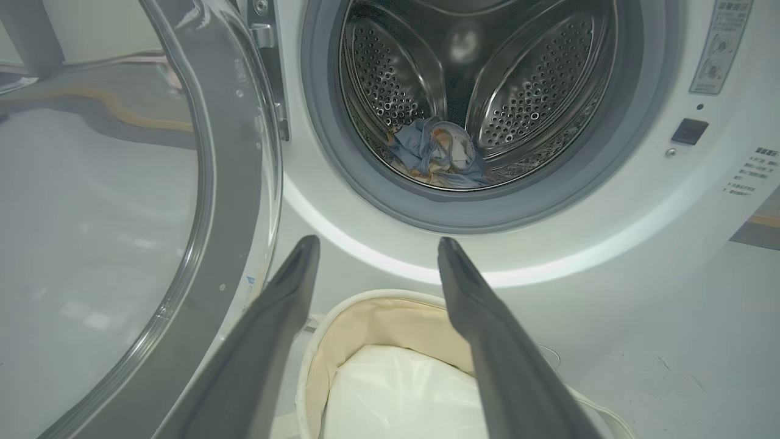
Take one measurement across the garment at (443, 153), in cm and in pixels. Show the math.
Physical span ≈ 15.6 cm
Edges: (394, 135), (486, 170)
Span in the image = √((486 − 394)² + (170 − 135)²) = 98 px
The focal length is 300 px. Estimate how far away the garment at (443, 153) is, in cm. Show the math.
Distance = focal length × physical span / span in the image = 300 × 15.6 / 98 = 47.8 cm
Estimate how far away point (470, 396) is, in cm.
41.7
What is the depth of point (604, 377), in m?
0.547
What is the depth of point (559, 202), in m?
0.319
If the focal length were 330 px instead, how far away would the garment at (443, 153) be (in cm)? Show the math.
Distance = focal length × physical span / span in the image = 330 × 15.6 / 98 = 52.5 cm
